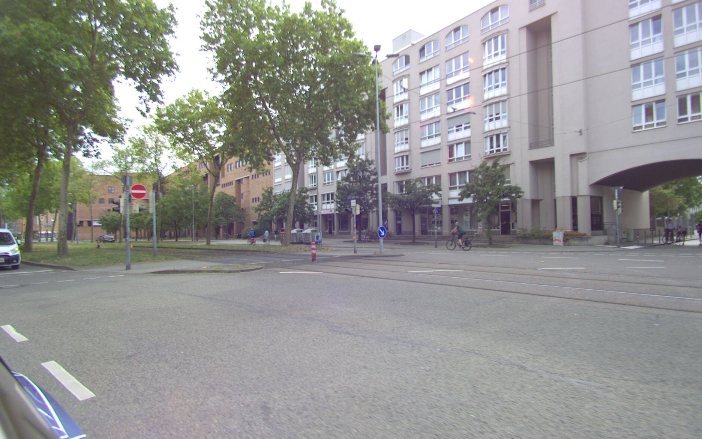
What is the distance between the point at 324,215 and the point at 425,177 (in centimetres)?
1855

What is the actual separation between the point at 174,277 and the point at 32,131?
27.1 meters

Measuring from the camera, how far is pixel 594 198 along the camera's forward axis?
97.3ft

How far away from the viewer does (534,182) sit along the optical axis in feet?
102

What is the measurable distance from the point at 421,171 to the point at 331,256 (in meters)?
20.9

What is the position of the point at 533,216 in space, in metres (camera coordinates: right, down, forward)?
(15.62, -0.27, 32.28)

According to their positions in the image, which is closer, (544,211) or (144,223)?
(544,211)

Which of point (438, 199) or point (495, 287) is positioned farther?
point (438, 199)

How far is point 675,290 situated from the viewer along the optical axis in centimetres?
807

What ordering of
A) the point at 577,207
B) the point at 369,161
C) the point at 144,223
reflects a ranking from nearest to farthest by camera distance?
the point at 577,207
the point at 369,161
the point at 144,223

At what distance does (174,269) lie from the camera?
15049 mm

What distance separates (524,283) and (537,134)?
1032 inches

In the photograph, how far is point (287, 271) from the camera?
44.2ft

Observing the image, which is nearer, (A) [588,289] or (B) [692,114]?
(A) [588,289]

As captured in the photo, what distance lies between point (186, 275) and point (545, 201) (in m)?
28.7

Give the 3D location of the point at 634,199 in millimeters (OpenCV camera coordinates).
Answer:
(25157, -1735, 33601)

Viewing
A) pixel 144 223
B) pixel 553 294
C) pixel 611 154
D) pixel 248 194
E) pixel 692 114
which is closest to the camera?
pixel 553 294

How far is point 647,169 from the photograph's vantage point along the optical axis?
27.3 metres

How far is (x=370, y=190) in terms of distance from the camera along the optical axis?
126ft

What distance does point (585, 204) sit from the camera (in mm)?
27148

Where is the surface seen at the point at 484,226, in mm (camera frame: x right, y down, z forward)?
(11961, 624, 33790)

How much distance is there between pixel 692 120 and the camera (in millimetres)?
23087

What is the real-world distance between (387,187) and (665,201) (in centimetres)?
2789
